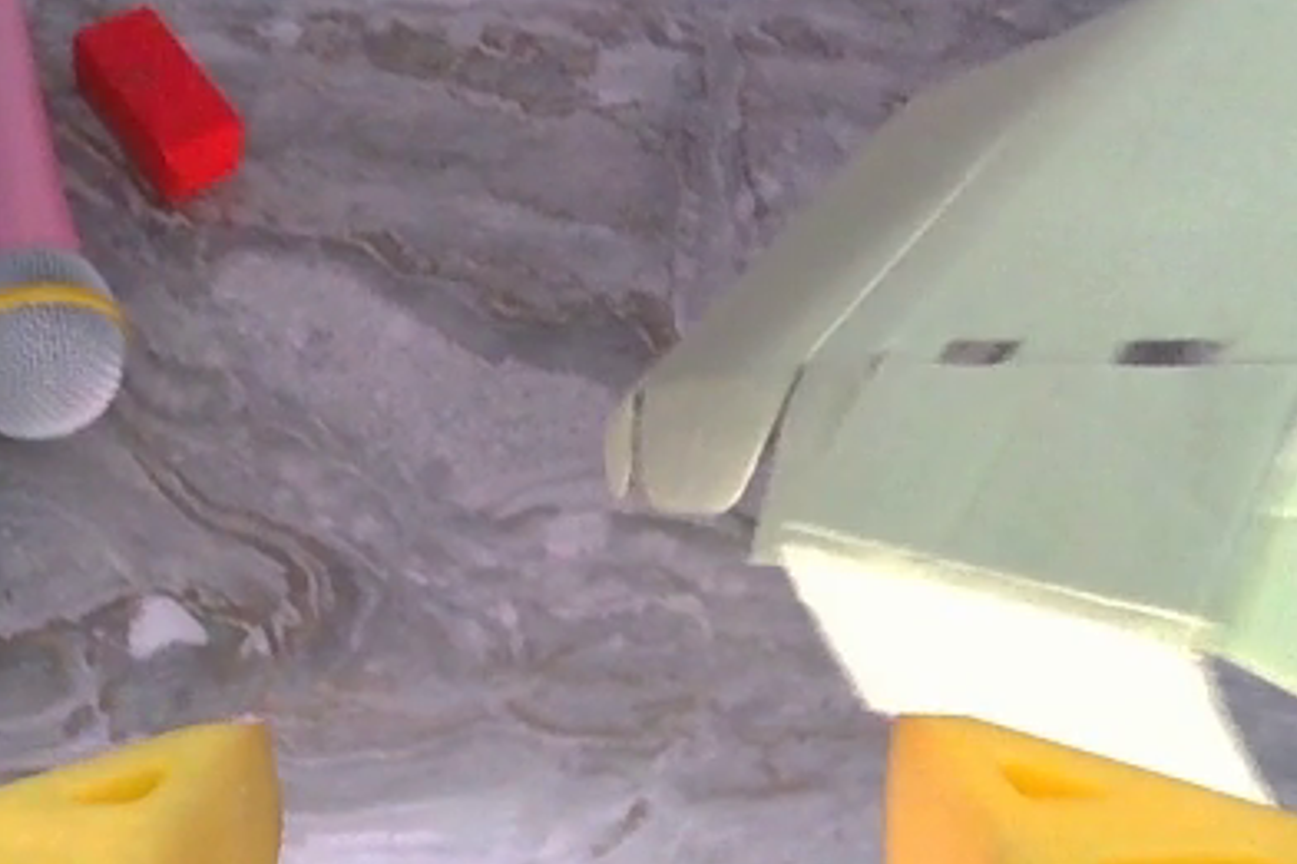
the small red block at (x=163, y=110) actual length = 6.6cm
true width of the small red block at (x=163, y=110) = 3.6cm
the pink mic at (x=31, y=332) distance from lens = 36.4cm
